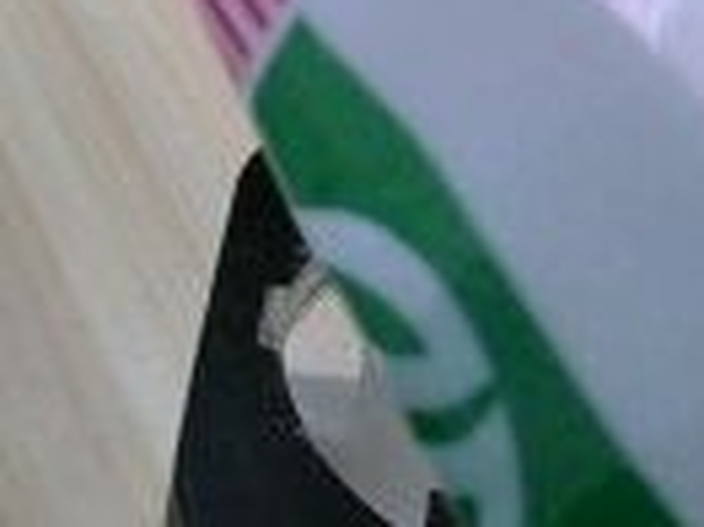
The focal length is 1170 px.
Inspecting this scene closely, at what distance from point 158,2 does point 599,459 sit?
0.255 meters

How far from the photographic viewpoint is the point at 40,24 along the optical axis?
285 mm

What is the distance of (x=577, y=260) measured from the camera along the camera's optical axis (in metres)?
0.066

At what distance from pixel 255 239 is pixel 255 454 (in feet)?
0.100

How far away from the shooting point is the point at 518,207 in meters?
0.068

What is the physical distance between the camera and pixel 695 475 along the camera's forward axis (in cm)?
6.3

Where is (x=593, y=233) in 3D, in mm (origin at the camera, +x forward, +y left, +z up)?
(67, -14, 2)

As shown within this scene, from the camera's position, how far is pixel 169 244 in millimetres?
248

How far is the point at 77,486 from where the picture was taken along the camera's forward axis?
0.206m

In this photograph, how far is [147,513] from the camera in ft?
0.671

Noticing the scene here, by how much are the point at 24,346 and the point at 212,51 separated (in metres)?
0.101

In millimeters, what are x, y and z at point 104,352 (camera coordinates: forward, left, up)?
(226, 46, -17)

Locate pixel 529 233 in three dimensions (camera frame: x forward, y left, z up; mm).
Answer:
(67, -10, 2)

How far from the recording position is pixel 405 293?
2.82 inches

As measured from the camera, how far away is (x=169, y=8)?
300 mm
